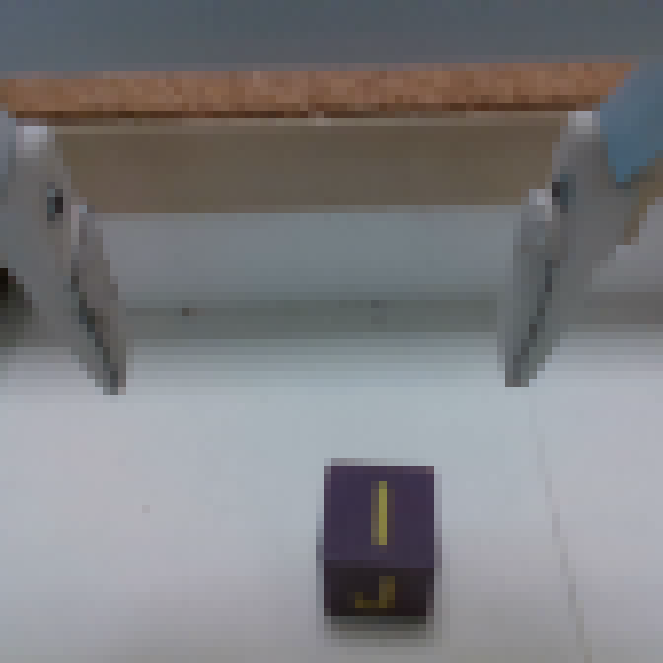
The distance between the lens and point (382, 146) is 0.268 m.
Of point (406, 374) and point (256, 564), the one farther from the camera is point (406, 374).
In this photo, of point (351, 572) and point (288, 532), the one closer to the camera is point (351, 572).
